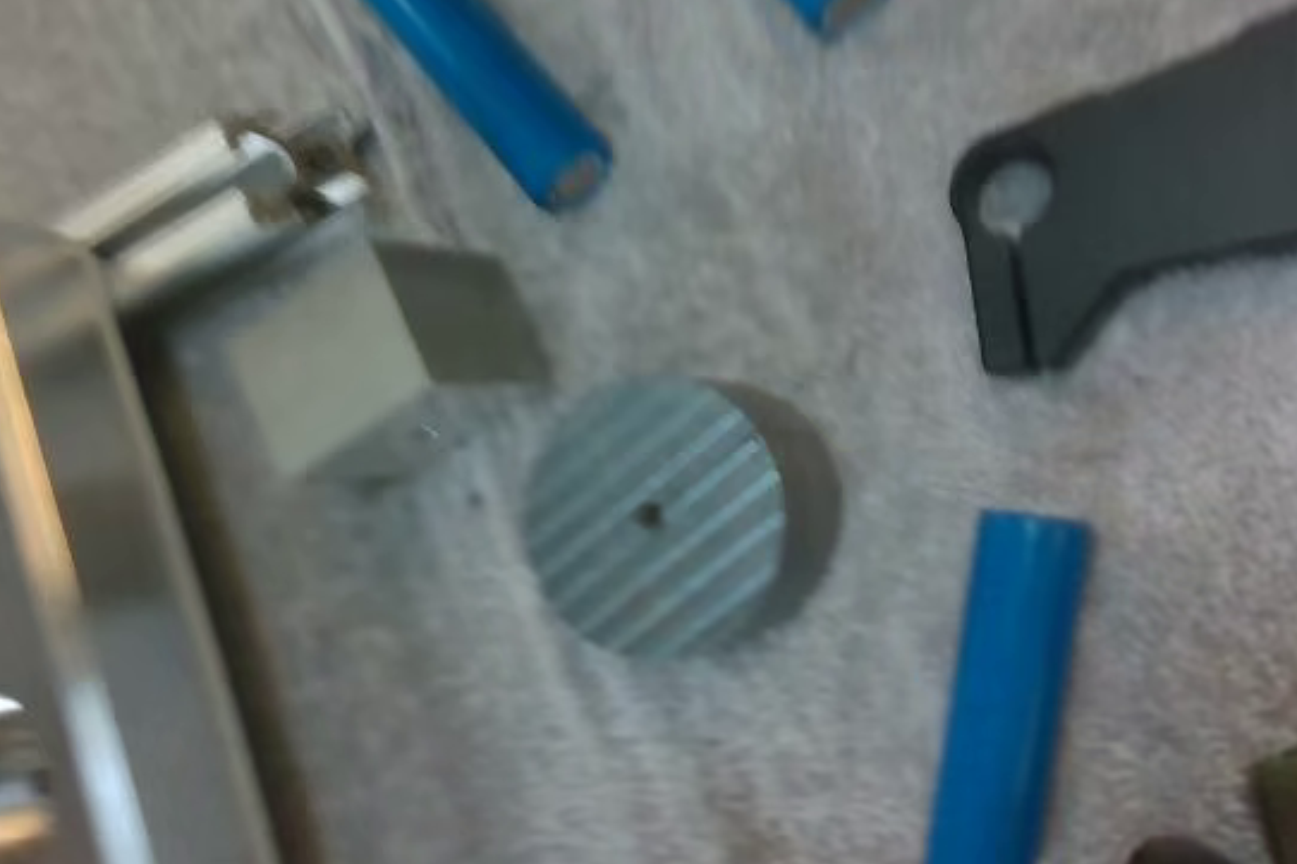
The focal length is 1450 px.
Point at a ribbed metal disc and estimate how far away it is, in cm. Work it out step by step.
Location: (685, 496)
Endpoints: (527, 516), (836, 516)
Apparent size = 836 − 527 = 309 px
Actual size ≈ 5.4 cm
Depth = focal length × actual size ÷ apparent size = 1450 × 5.4 ÷ 309 = 25.3 cm
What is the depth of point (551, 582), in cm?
25.5
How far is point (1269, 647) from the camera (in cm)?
23.1
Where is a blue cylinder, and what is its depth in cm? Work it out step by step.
Location: (1030, 561)
Endpoints: (952, 704), (1058, 722)
Apparent size = √((1058 − 952)² + (722 − 704)²) = 108 px
Actual size ≈ 1.7 cm
Depth = focal length × actual size ÷ apparent size = 1450 × 1.7 ÷ 108 = 22.8 cm
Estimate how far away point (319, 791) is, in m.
0.31
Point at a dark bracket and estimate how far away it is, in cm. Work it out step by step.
Location: (1231, 154)
Endpoints: (1142, 80), (1223, 256)
Apparent size = √((1223 − 1142)² + (256 − 80)²) = 194 px
Actual size ≈ 3.0 cm
Depth = focal length × actual size ÷ apparent size = 1450 × 3.0 ÷ 194 = 22.4 cm
